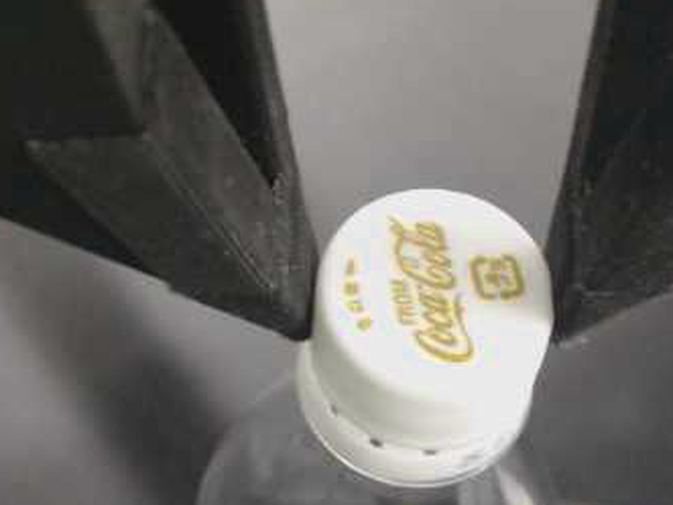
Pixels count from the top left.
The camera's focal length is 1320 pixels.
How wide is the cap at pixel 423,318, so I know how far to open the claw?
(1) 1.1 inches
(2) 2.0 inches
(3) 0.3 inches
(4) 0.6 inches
(1) 1.1 inches
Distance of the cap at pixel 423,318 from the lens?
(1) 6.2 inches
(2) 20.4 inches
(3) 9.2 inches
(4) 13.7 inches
(1) 6.2 inches
